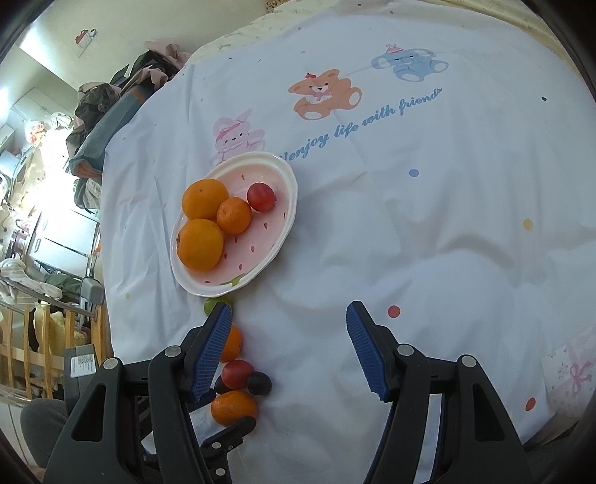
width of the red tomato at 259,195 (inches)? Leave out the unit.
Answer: 1.3
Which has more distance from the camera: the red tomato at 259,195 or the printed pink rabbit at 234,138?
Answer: printed pink rabbit
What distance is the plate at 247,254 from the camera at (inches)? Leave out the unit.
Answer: 10.4
